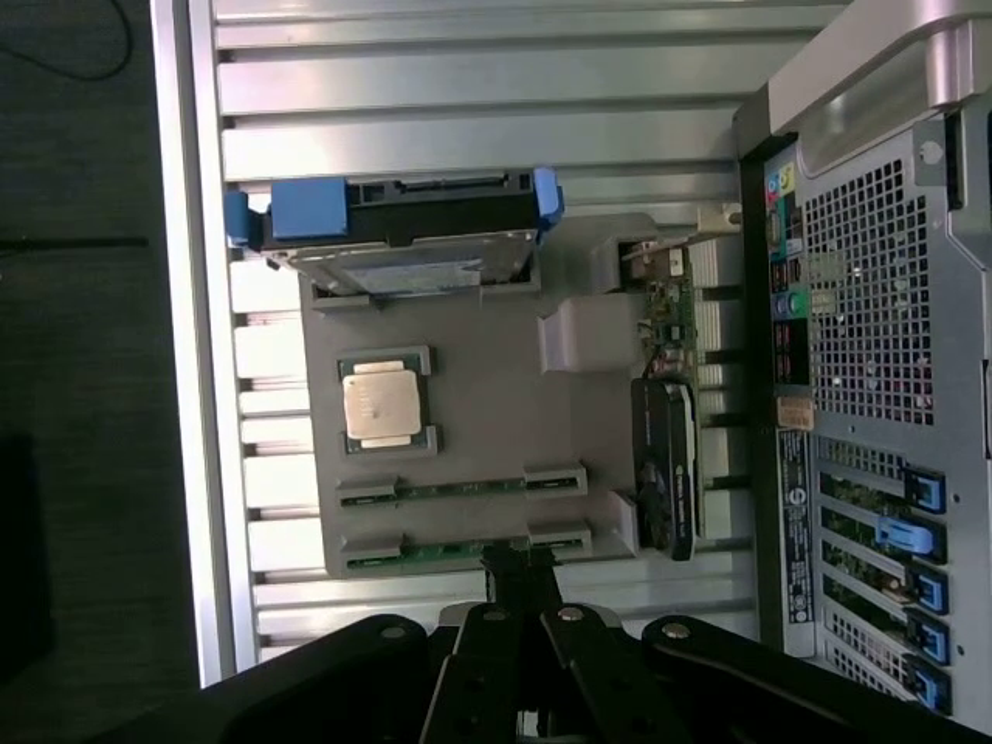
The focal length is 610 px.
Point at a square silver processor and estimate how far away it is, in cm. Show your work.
Location: (380, 394)
Edge pixels: (379, 363), (385, 445)
Apparent span = sqrt((385 - 379)^2 + (445 - 363)^2) = 82 px
True span: about 4.8 cm
Distance = focal length * true span / apparent span = 610 * 4.8 / 82 = 35.7 cm
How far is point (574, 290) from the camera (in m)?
0.370
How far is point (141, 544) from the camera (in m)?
1.221
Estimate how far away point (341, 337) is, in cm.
36.6
